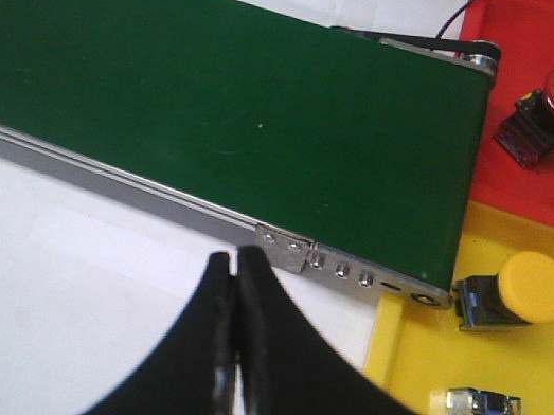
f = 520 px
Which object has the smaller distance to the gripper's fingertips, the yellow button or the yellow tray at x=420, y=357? The yellow button
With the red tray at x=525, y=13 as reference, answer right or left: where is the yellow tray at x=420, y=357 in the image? Left
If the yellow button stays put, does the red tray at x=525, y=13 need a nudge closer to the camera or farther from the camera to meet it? Closer
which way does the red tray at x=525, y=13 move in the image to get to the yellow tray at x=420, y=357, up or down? Down
